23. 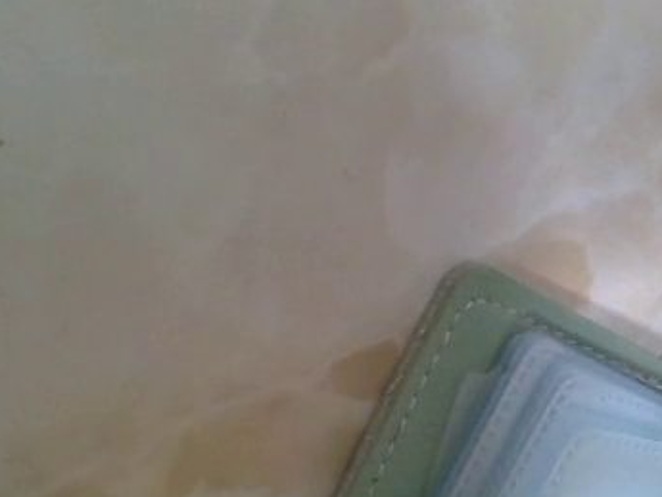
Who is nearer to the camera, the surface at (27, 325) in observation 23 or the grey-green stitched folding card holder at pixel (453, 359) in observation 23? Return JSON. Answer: {"value": "surface at (27, 325) in observation 23"}
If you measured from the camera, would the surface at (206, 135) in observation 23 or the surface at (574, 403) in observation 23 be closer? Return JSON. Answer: {"value": "surface at (206, 135) in observation 23"}
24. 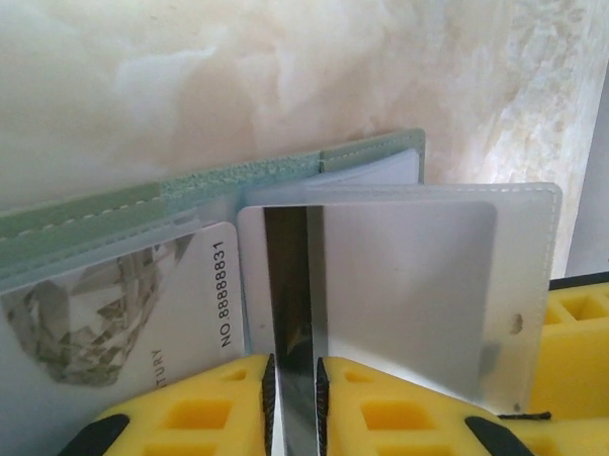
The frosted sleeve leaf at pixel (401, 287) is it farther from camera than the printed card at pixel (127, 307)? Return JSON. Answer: {"value": true}
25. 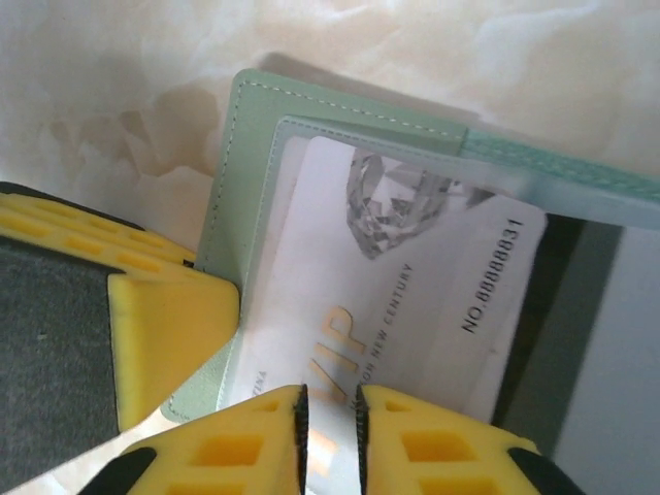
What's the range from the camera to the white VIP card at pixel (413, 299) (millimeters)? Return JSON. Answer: {"value_mm": 89}
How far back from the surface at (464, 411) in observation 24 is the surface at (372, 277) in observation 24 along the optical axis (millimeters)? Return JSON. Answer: {"value_mm": 25}
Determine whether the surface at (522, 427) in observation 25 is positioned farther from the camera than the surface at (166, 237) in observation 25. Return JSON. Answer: {"value": false}
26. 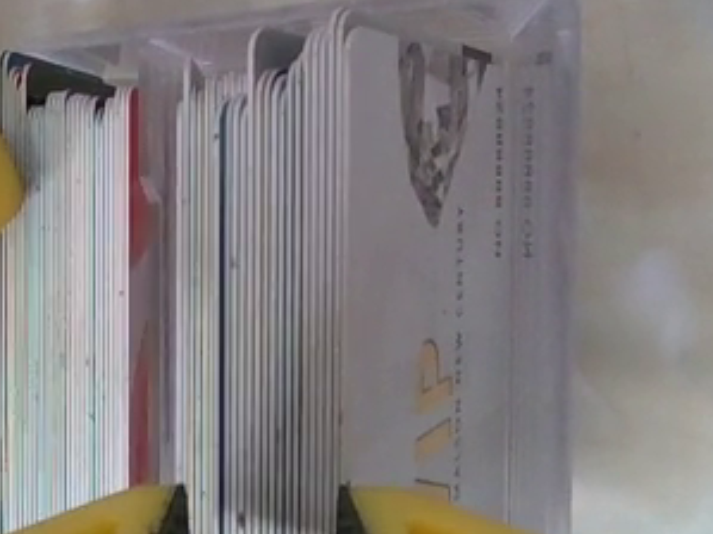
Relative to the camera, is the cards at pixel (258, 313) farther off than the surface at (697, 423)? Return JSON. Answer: {"value": false}
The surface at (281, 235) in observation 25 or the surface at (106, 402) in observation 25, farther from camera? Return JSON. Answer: {"value": "surface at (281, 235) in observation 25"}
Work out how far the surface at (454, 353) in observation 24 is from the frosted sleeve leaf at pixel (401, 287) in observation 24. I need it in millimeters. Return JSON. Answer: {"value_mm": 21}
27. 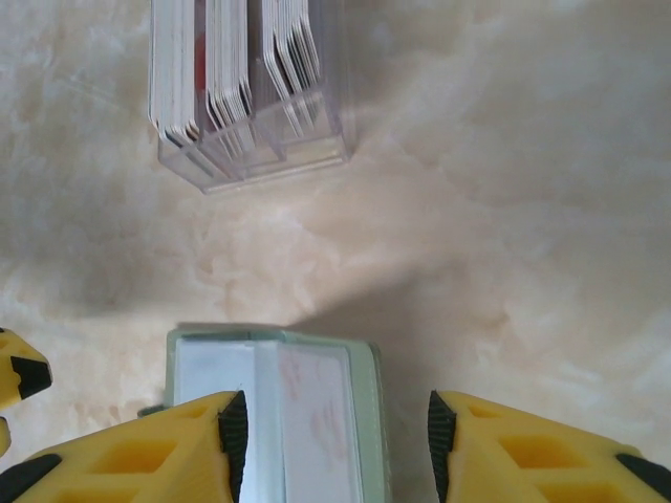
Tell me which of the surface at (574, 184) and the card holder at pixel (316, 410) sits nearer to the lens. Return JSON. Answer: {"value": "surface at (574, 184)"}
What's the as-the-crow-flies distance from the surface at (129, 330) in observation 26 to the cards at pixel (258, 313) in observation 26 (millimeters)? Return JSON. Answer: {"value_mm": 26}
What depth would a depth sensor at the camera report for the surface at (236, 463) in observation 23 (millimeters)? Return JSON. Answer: {"value_mm": 84}
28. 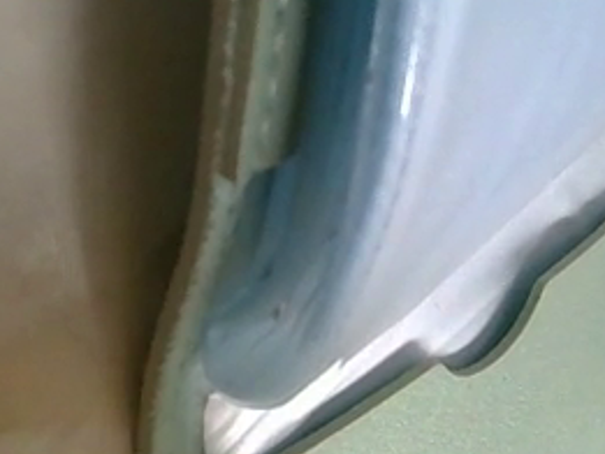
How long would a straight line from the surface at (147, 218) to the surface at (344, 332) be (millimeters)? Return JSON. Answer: {"value_mm": 21}
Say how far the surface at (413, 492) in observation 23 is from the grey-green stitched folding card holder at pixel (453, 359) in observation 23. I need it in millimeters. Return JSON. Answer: {"value_mm": 18}
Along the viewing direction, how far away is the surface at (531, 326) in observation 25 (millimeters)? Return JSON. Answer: {"value_mm": 81}
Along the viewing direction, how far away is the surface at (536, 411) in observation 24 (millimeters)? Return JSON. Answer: {"value_mm": 100}
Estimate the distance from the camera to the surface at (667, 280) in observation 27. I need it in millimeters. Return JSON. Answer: {"value_mm": 137}
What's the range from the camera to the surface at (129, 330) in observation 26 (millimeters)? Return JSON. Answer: {"value_mm": 132}
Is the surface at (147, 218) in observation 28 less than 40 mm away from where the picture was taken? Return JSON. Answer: {"value": false}
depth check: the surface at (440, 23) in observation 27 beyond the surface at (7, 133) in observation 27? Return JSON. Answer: {"value": false}
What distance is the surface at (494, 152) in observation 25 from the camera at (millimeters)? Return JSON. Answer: {"value_mm": 87}
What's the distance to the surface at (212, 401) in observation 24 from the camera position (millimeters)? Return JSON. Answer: {"value_mm": 70}
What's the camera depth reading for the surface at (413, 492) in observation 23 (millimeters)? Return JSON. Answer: {"value_mm": 92}
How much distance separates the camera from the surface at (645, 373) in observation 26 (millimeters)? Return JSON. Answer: {"value_mm": 167}
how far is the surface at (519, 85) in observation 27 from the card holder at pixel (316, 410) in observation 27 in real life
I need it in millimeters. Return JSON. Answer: {"value_mm": 160}
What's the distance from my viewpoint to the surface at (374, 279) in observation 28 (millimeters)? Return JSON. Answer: {"value_mm": 80}
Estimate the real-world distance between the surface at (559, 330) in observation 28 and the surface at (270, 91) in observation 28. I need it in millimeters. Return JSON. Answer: {"value_mm": 100}
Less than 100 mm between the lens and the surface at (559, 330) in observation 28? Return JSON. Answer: {"value": false}
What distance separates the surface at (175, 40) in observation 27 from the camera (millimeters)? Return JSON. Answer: {"value_mm": 175}
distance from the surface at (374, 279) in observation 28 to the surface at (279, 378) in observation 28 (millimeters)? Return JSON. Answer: {"value_mm": 12}
